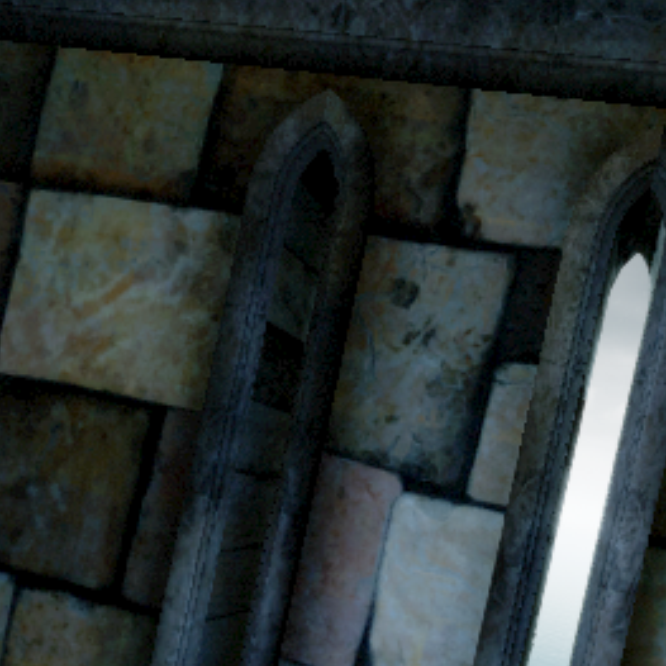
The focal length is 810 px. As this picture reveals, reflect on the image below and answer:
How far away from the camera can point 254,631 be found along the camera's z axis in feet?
7.66

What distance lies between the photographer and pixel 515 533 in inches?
84.5

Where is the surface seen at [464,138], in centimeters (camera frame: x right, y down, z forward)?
(39, -54, 249)

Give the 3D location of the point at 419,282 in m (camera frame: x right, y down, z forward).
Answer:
(0.26, -0.13, 2.44)

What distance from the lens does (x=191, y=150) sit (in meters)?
2.77

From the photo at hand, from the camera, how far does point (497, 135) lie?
2.46m

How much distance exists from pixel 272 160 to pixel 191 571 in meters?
1.26

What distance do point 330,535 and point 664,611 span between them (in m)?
0.97

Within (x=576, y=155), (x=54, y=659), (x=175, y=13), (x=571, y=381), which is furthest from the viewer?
(x=175, y=13)

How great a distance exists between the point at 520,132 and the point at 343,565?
1.35m

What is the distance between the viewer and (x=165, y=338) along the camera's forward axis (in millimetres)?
2658

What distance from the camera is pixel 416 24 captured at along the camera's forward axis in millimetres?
2563

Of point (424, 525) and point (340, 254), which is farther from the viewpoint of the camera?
point (340, 254)

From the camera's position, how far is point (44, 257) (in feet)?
9.38

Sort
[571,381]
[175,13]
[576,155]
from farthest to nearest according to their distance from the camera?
1. [175,13]
2. [576,155]
3. [571,381]

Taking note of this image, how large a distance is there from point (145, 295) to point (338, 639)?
1241 mm

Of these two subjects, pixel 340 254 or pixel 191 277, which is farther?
pixel 191 277

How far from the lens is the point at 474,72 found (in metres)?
2.52

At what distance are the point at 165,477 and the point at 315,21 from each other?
144 cm

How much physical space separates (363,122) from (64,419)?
1.32 m

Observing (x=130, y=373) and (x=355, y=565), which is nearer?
(x=355, y=565)

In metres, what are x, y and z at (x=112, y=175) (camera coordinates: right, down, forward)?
(-0.69, -0.47, 2.84)

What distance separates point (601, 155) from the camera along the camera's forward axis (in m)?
2.35
